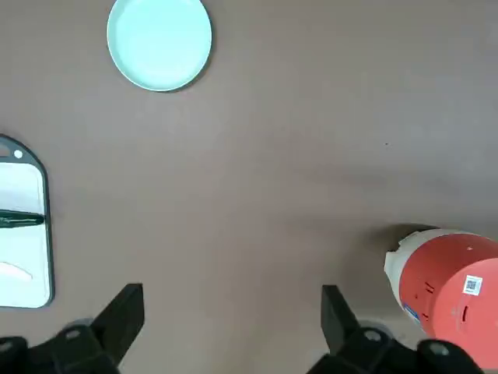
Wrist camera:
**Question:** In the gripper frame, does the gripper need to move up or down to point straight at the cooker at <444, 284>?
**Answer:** down

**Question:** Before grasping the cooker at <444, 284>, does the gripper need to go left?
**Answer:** no

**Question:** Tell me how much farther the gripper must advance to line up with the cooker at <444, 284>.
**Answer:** 24.9 cm

